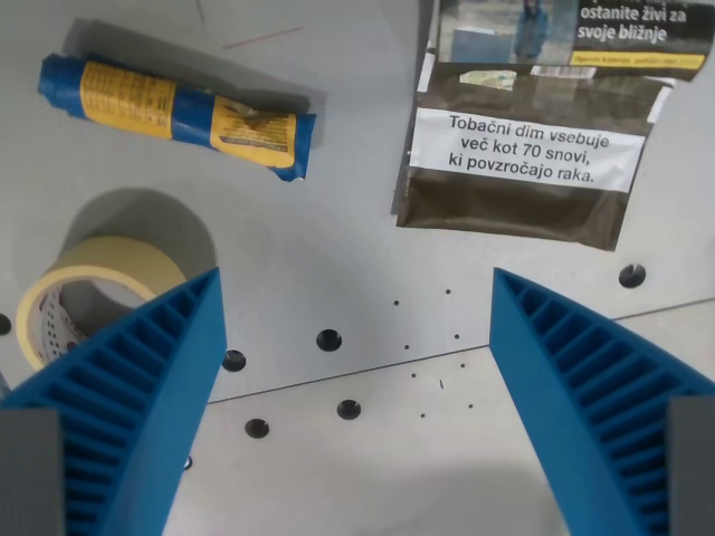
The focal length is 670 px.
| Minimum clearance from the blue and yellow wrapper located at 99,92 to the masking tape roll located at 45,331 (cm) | 7.5 |
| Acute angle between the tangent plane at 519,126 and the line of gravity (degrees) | 85 |
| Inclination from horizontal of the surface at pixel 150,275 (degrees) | 90 |
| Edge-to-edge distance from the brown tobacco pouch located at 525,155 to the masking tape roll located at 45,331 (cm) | 14.3 |
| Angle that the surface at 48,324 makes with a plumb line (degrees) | 1 |
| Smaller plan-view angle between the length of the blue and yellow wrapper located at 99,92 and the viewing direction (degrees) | 74 |
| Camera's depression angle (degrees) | 66 |
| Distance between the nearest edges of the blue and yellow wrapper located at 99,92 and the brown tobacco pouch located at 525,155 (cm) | 5.9 |
